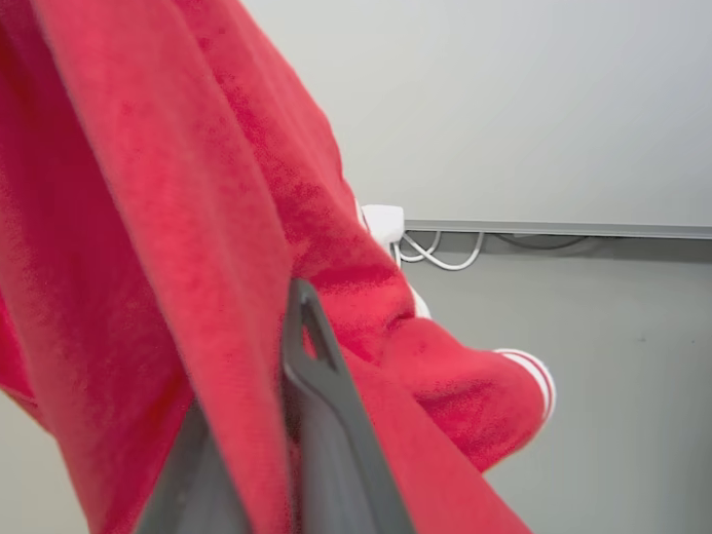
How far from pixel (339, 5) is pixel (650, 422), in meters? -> 0.57m
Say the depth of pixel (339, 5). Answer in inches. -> 22in
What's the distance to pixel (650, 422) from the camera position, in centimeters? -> 59cm
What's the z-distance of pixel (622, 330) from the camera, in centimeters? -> 68cm
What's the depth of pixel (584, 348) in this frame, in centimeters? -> 66cm
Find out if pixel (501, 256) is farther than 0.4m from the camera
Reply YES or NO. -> YES
